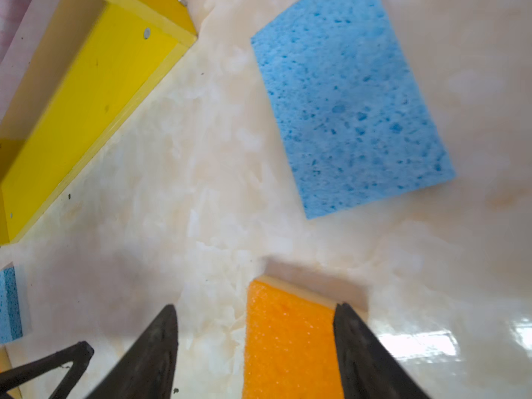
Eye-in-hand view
<question>If the gripper ignored the item closer to the image's top edge, which of the blue sponge at [362, 144] or the orange sponge at [290, 351] would it pick?
A) the blue sponge
B) the orange sponge</question>
<answer>B</answer>
<question>Moving the blue sponge at [362, 144] the greatest distance sideways to touch a side border, which border, right or left, would it touch?
A) right
B) left</question>
<answer>B</answer>
<question>Laying a cloth over one half of the frame, right or left, which half leaves the blue sponge at [362, 144] uncovered?
A) left
B) right</question>
<answer>A</answer>
